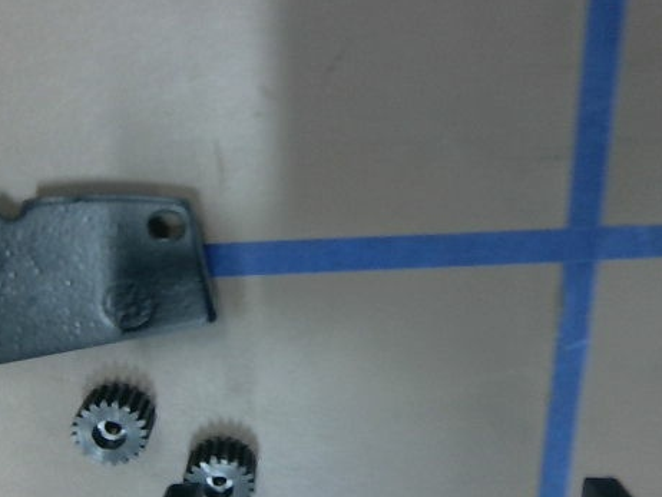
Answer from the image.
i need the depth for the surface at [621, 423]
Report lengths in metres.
0.209 metres
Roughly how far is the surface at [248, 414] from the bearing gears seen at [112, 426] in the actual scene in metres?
0.039 metres
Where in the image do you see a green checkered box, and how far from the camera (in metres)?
This image doesn't seem to have a green checkered box in it.
